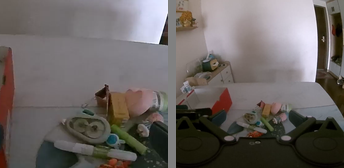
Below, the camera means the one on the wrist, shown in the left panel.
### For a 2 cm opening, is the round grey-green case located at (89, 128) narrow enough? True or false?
False

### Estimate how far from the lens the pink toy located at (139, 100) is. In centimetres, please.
Around 43.4 cm.

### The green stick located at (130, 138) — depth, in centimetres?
Close to 39.8 cm.

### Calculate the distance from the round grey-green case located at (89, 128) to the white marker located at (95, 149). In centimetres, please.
Looks like 4.3 cm.

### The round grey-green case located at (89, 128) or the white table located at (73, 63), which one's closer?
The round grey-green case is in front.

